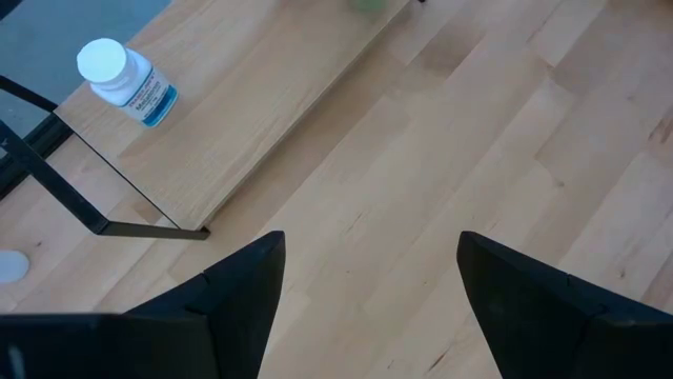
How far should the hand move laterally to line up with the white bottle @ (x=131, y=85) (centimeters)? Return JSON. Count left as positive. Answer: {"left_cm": 19.0}
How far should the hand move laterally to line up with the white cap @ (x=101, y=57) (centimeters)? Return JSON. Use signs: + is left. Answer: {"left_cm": 20.7}
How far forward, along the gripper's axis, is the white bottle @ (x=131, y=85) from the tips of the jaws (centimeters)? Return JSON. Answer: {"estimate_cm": 20.8}
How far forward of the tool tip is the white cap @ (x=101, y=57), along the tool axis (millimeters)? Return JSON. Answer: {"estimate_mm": 201}
